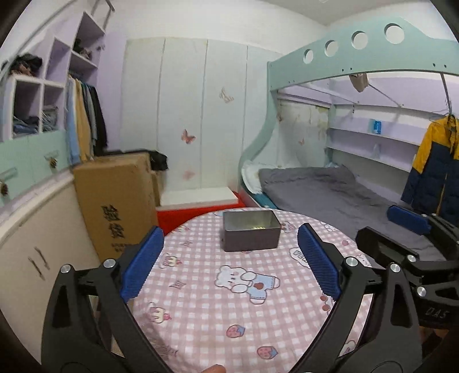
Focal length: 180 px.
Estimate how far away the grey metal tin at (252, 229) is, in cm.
42.9
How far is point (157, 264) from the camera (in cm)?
34.7
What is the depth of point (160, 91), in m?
1.319
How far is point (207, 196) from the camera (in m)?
1.491
